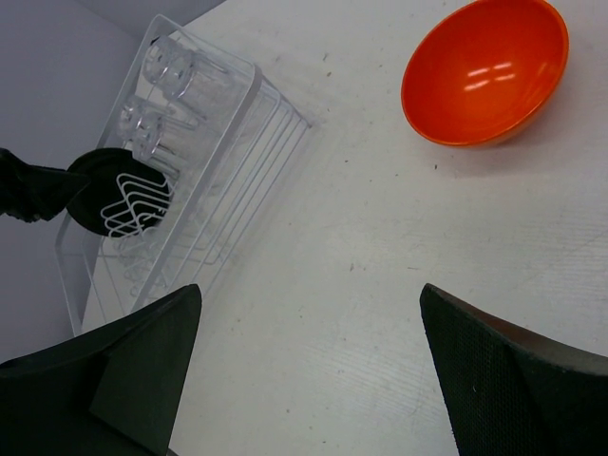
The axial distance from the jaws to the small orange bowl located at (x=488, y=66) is one hundred ninety-nine millimetres.
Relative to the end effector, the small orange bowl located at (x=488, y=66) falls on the right.
